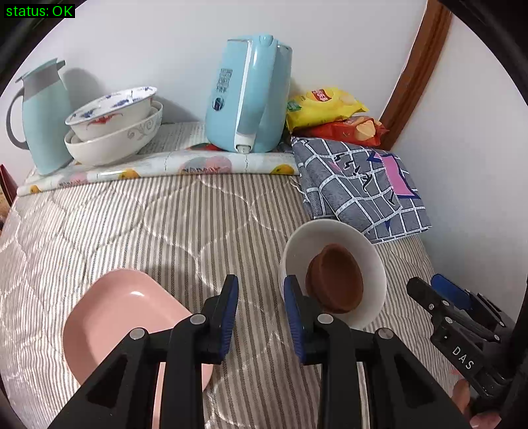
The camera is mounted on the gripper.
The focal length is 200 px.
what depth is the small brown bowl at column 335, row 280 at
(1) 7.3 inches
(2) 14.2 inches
1
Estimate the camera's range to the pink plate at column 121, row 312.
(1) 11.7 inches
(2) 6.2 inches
2
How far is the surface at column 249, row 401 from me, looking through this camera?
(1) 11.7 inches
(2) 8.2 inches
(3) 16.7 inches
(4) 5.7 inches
4
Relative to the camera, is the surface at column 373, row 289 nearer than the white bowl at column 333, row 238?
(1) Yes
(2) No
1
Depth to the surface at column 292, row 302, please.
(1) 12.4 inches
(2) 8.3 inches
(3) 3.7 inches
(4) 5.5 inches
3
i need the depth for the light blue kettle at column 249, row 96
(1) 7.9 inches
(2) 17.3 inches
1
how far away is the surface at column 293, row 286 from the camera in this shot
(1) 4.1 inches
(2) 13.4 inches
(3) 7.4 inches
1
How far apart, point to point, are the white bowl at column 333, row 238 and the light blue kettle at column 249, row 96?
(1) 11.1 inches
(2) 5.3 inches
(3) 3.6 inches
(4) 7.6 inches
4
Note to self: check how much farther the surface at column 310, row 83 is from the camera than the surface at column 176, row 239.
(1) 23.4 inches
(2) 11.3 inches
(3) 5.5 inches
3
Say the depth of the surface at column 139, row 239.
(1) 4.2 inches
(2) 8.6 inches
2
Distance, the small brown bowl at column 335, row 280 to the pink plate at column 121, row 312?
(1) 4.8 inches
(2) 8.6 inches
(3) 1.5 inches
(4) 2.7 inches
2
